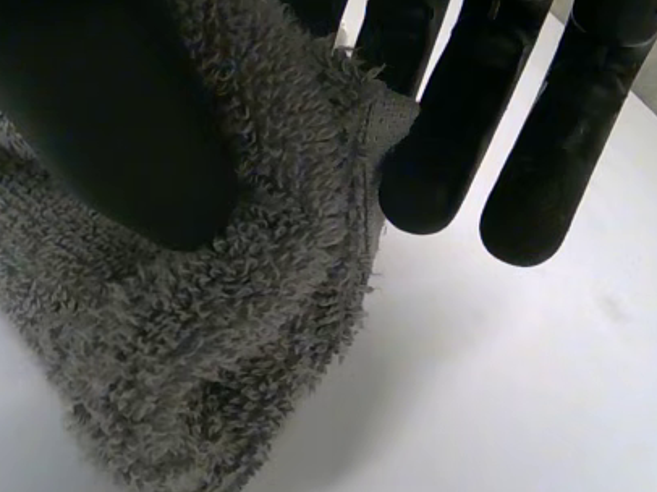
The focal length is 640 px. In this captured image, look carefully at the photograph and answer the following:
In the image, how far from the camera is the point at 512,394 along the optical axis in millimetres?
315

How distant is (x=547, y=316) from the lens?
355 mm

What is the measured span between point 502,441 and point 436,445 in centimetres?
3.7

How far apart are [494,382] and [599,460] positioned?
2.58 inches

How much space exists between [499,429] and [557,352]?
67mm

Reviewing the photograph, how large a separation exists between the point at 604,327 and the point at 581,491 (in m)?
0.104

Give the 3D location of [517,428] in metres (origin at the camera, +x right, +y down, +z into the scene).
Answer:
(0.090, 0.087, 0.306)

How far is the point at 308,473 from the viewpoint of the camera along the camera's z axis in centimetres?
25.2

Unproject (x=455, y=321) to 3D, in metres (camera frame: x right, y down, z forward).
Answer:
(0.065, 0.038, 0.326)

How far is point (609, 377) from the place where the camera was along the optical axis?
13.69 inches

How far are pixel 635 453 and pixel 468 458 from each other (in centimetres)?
10.4

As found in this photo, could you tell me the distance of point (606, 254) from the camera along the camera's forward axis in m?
0.401

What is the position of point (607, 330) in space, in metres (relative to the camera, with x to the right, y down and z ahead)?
(0.161, 0.049, 0.367)

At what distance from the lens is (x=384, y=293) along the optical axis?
12.52 inches

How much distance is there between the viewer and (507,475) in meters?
0.289

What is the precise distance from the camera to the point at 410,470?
270mm

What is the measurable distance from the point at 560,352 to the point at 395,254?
0.105 meters

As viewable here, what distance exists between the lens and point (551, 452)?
0.306m
